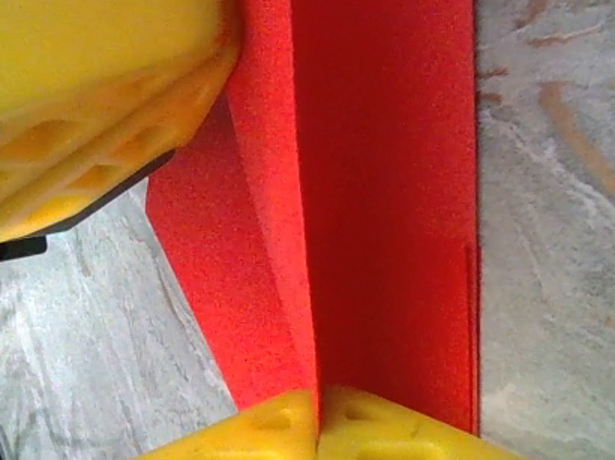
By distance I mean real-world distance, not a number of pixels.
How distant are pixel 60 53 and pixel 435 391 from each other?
2.65 inches

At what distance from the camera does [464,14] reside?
3.15 inches

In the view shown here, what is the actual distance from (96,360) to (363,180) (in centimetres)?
18.1

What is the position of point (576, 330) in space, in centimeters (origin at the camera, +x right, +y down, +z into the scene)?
(3.3, 1.2, 7.1)

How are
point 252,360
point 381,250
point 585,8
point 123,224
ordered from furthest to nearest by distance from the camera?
1. point 123,224
2. point 252,360
3. point 381,250
4. point 585,8

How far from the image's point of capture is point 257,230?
0.383 feet

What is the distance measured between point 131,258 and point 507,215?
15.2cm

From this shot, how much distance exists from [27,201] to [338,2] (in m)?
0.06

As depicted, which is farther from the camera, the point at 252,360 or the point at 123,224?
the point at 123,224

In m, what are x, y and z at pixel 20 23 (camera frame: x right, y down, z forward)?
(-0.034, -0.025, 0.068)

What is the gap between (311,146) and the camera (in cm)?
9.6

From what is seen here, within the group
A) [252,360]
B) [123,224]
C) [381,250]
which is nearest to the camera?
[381,250]

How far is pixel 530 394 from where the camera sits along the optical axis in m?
0.08

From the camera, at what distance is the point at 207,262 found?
133 millimetres

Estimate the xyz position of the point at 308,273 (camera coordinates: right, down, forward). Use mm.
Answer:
(0, 7, 95)

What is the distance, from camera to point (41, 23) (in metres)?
0.07

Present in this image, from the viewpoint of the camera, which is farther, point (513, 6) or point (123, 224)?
point (123, 224)

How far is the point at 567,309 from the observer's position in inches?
2.83

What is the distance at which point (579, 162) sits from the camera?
70mm

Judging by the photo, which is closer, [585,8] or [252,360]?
[585,8]

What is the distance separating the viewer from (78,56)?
71 millimetres

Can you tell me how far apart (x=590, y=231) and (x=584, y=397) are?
0.02 metres
